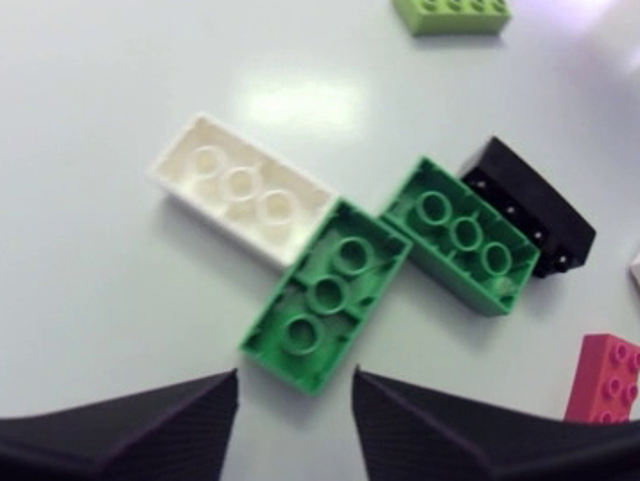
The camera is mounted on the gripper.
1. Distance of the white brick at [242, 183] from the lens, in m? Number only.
0.144
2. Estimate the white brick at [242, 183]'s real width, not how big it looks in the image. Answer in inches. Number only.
1.3
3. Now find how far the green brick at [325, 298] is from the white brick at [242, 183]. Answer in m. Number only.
0.050
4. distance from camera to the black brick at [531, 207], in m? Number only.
0.137
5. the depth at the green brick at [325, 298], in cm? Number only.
13.9
